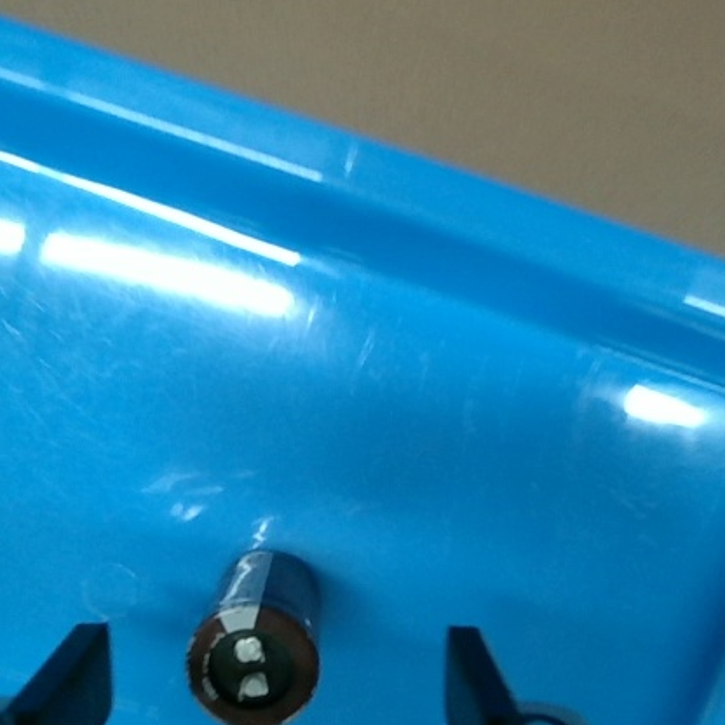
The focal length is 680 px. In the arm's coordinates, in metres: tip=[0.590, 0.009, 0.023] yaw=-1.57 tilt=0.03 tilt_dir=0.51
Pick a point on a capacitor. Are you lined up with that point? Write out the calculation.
Capacitor: at (257, 642)
Going straight down, the gripper lands at: (276, 674)
Error right in the picture: about -0.003 m
Error up in the picture: about 0.014 m
Picture right, in the arm's axes = (cos(yaw), sin(yaw)) = (cos(-1.57), sin(-1.57)) = (0.001, -1.000)
Picture up, in the arm's axes = (-sin(yaw), cos(yaw)) = (1.000, 0.001)
Move = error right * picture right + error up * picture up = -0.003 * (0.001, -1.000) + 0.014 * (1.000, 0.001) = (0.014, 0.003) m
New position = tip + move = (0.590, 0.009) + (0.014, 0.003) = (0.604, 0.012) m
Distance to move = sqrt(0.014^2 + 0.003^2) = 0.014 m
Lined up (within 0.02 m)? 0.014 < 0.02, so yes
